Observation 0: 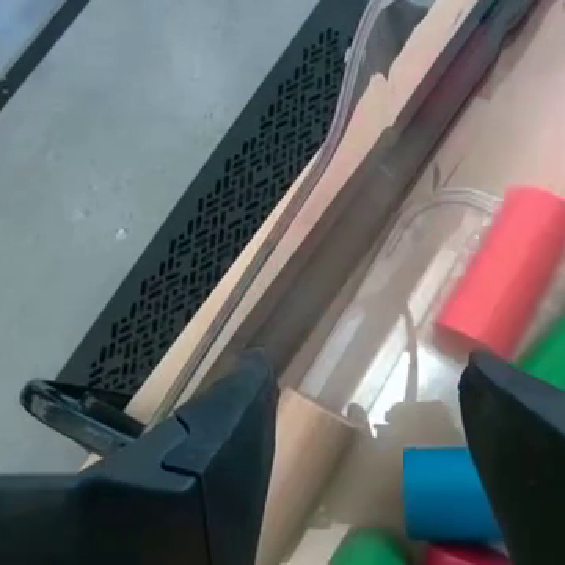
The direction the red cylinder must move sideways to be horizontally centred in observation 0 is left.
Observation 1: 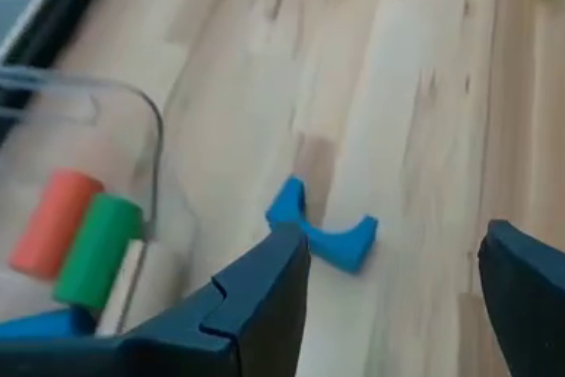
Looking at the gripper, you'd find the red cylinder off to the left in this shot.
